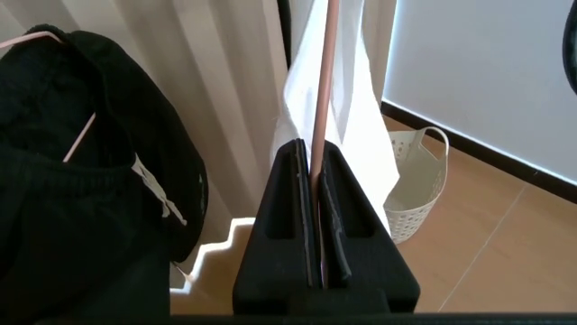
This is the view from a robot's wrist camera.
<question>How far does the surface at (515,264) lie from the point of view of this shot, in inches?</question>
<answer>From the viewpoint of this photo, the surface at (515,264) is 42 in away.</answer>
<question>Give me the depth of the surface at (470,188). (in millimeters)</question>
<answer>The camera is separated from the surface at (470,188) by 1282 mm.</answer>
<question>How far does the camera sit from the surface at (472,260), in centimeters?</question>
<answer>Looking through the camera, the surface at (472,260) is about 109 cm away.</answer>
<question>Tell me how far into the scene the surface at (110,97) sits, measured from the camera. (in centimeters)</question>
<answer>In this image, the depth of the surface at (110,97) is roughly 40 cm.</answer>
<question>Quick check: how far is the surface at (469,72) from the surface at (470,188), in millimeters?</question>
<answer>The straight-line distance between the surface at (469,72) and the surface at (470,188) is 499 mm.</answer>
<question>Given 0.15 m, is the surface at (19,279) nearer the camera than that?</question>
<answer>No</answer>
